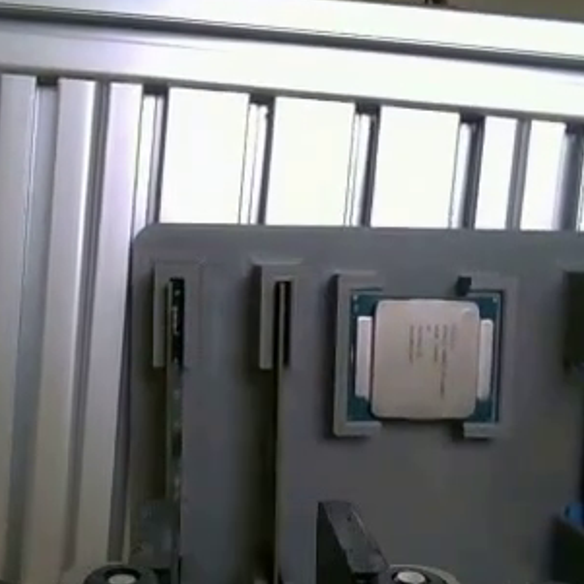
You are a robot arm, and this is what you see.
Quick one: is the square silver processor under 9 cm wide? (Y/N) Y
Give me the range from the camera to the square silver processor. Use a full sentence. The scene depth at the square silver processor is 26.8 cm.
